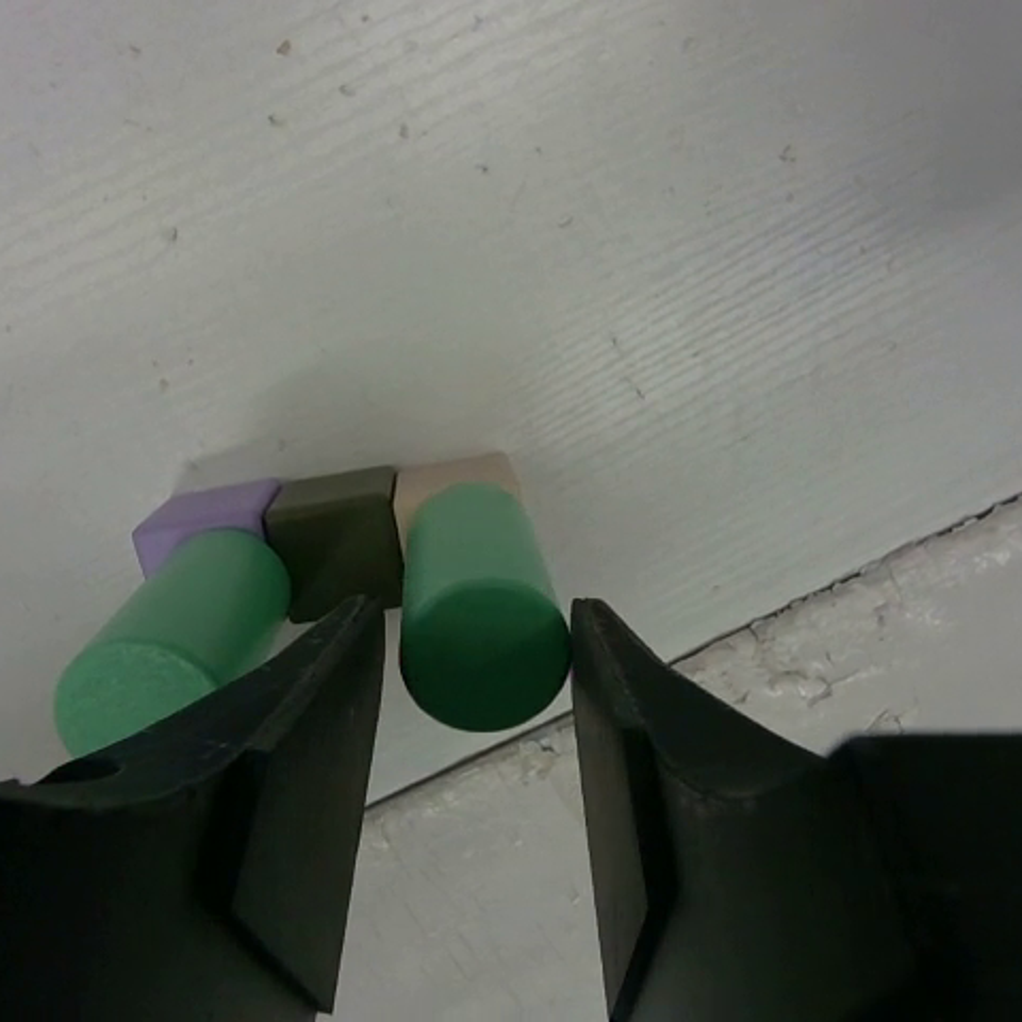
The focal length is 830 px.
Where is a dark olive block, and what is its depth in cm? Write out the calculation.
Pixel: (333, 522)
Edges: (279, 554), (397, 535)
Apparent size = sqrt((397 - 279)**2 + (554 - 535)**2) = 120 px
Real size ~ 2.7 cm
Distance = focal length * real size / apparent size = 830 * 2.7 / 120 = 18.7 cm
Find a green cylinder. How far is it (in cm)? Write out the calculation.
Pixel: (484, 627)
Edges: (403, 607), (558, 607)
Apparent size = 558 - 403 = 155 px
Real size ~ 2.6 cm
Distance = focal length * real size / apparent size = 830 * 2.6 / 155 = 13.9 cm
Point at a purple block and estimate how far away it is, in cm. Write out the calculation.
Pixel: (237, 505)
Edges: (135, 545), (275, 495)
Apparent size = sqrt((275 - 135)**2 + (545 - 495)**2) = 149 px
Real size ~ 3.3 cm
Distance = focal length * real size / apparent size = 830 * 3.3 / 149 = 18.4 cm
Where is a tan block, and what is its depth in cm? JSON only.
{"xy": [418, 484], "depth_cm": 19.9}
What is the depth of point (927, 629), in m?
0.24
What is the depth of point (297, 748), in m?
0.09
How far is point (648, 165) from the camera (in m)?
0.20
